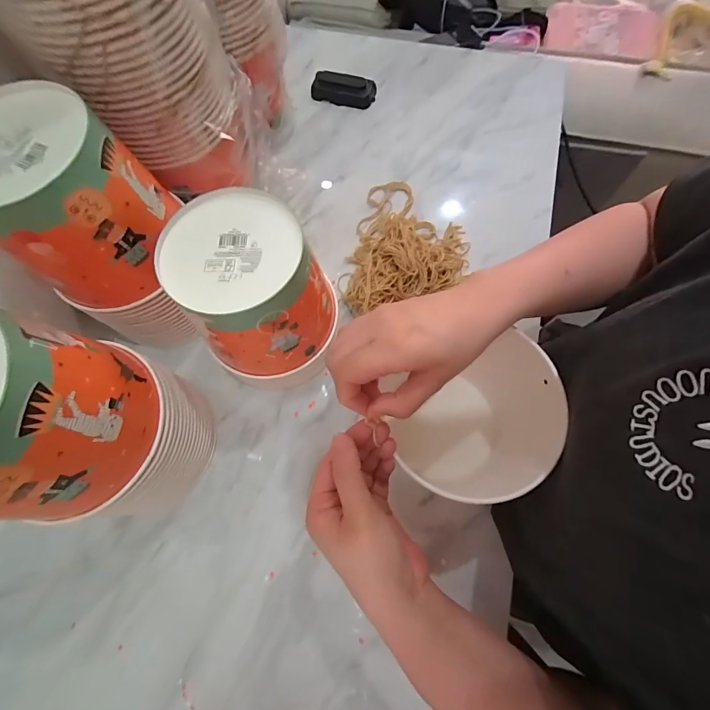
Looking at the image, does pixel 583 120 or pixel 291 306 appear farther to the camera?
pixel 583 120

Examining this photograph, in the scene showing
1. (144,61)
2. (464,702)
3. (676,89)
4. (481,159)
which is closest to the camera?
(464,702)

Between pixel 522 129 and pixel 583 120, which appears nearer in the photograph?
pixel 522 129

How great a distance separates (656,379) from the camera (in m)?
0.210

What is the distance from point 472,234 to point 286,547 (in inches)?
18.57

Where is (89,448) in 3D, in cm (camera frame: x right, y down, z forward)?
(-19.3, 6.8, 26.3)

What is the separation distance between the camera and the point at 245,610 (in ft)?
1.256

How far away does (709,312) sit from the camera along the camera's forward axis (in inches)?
7.90

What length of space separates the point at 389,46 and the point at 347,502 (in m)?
0.774

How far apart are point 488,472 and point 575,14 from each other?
1.085 metres

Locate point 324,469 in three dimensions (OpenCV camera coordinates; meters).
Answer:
(-0.024, 0.089, 0.280)

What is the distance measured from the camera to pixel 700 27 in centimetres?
88.5

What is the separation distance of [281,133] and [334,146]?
85 mm

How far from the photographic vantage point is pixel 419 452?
1.378 ft

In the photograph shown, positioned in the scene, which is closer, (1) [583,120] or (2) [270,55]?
(2) [270,55]

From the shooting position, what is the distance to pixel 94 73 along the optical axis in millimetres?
321

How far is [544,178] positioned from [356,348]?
0.496 m

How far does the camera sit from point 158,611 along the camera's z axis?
38.6cm

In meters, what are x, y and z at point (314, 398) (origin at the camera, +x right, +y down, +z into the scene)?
(-0.051, 0.055, 0.454)

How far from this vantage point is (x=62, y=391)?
23.9cm

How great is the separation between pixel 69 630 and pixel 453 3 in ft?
4.010

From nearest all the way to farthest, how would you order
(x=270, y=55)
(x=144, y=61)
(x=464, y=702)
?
(x=464, y=702), (x=144, y=61), (x=270, y=55)

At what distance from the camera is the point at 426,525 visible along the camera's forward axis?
394 mm
